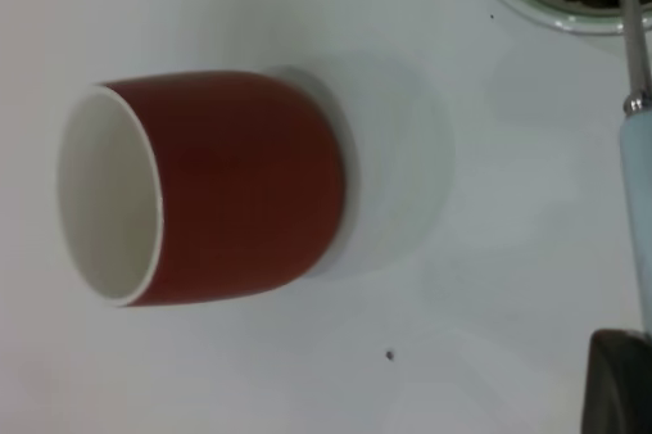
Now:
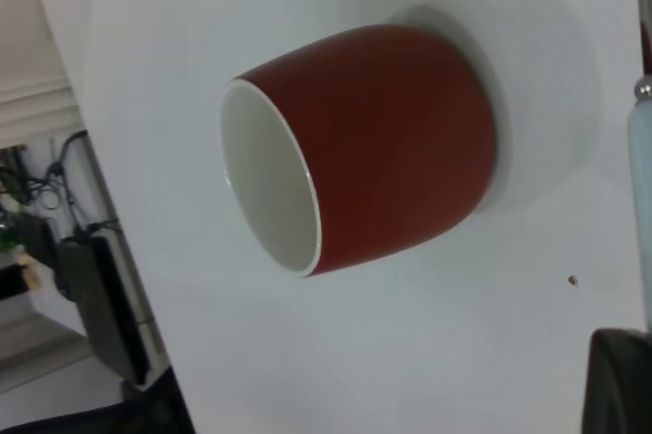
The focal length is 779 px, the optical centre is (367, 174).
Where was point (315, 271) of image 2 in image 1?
[136, 301]
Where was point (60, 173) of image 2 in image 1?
out of view
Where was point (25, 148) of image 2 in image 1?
out of view
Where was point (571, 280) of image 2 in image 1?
[388, 354]
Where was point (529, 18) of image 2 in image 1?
[398, 96]
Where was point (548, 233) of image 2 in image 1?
[375, 305]
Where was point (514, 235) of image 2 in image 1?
[340, 304]
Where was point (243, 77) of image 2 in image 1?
[104, 85]
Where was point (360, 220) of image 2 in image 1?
[200, 252]
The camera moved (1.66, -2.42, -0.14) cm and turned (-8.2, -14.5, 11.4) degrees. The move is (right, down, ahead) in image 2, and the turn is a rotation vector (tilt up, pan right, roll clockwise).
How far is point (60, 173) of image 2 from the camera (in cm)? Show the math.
In image 1: out of view, so can't triangulate
Depth by eye ≈ 142.5 cm
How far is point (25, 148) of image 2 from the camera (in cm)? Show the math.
In image 1: out of view, so can't triangulate
Depth by eye ≈ 165.5 cm
